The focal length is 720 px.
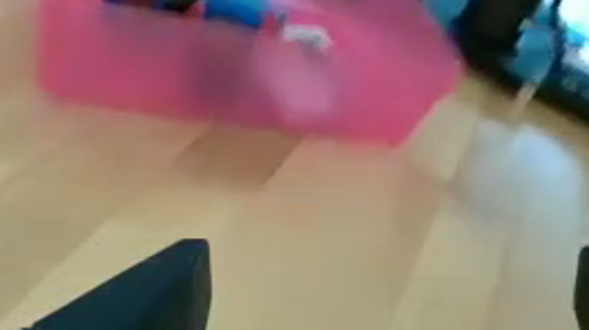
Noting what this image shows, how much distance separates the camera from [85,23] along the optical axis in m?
0.359

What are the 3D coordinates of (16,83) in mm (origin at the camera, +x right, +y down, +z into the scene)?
(-149, -44, 392)

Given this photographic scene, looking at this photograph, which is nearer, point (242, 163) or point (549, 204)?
point (242, 163)

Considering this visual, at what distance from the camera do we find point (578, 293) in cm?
10.6

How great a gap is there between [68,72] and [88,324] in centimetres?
32.4

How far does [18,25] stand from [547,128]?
403 millimetres

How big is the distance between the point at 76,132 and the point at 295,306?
0.145 m

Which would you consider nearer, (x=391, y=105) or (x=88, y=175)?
(x=88, y=175)

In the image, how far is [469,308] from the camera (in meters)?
0.383

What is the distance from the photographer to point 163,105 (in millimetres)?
409

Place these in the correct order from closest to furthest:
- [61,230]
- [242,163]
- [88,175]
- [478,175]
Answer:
1. [61,230]
2. [88,175]
3. [242,163]
4. [478,175]

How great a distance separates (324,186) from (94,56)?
5.73 inches

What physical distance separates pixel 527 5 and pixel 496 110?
9.6cm

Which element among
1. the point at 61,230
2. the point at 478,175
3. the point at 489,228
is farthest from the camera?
the point at 478,175

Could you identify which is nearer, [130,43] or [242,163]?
[130,43]

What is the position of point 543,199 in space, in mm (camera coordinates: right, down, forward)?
(173, 24, 496)

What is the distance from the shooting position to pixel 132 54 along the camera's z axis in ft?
1.243

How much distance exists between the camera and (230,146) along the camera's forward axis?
417 mm

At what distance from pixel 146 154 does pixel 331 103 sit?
0.383 feet

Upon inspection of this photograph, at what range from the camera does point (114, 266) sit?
1.060ft

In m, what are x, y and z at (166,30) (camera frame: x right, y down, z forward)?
(-0.065, -0.069, 0.370)

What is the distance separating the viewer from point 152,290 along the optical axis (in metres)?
0.086

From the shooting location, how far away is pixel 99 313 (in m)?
0.080
